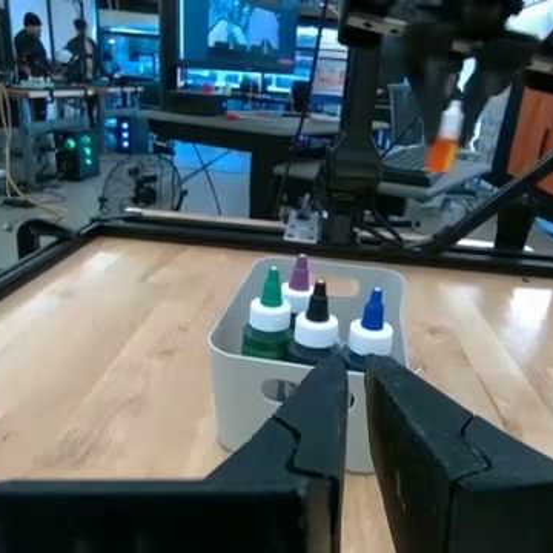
Measured sideways from the fingers, the position of the orange-tinted bottle near x=443, y=142 is 0.085 m to the right.
The fingertips would come level with the orange-tinted bottle near x=443, y=142 after a forward move of 0.261 m.
